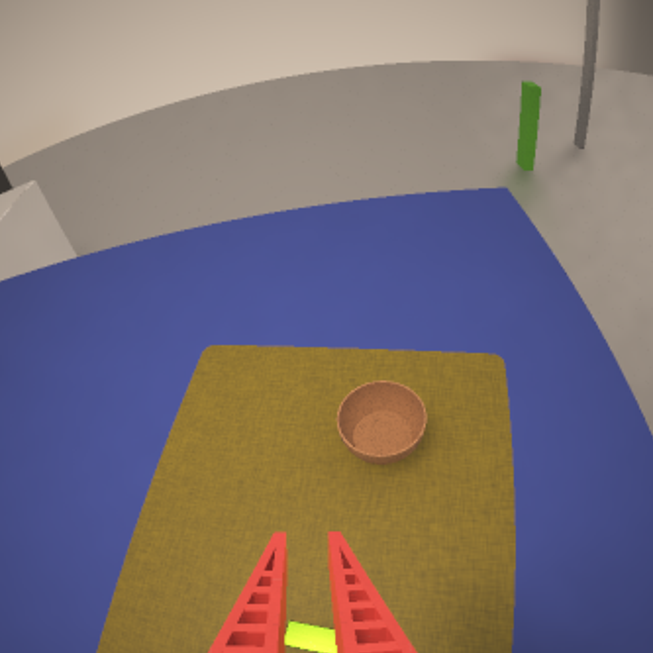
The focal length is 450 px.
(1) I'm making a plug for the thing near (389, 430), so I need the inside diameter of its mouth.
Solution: 8.2 centimetres
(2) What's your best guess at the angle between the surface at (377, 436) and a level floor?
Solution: 0°
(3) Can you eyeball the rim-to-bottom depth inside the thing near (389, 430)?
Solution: 3.5 centimetres
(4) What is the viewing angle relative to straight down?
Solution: 45°
